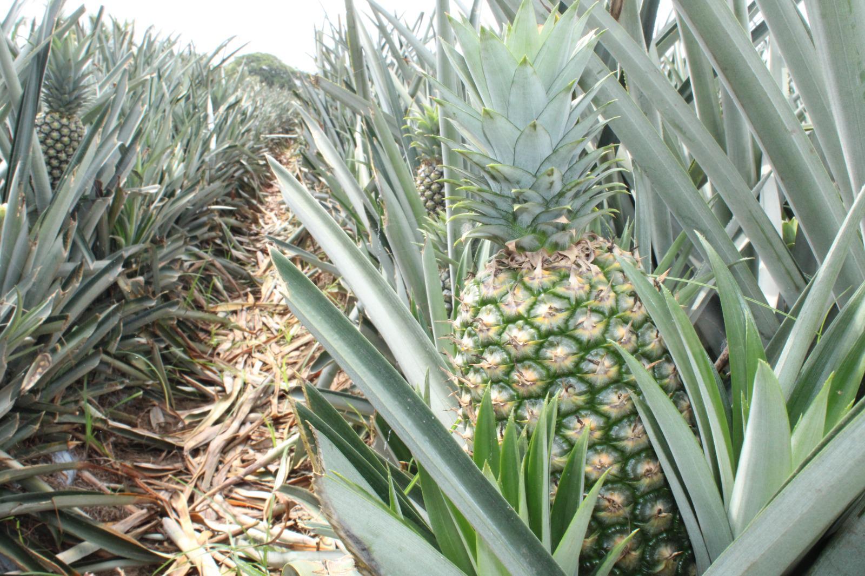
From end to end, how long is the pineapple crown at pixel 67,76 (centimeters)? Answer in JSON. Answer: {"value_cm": 16.5}
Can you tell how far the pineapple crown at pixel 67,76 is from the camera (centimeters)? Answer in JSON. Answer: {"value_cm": 127.0}
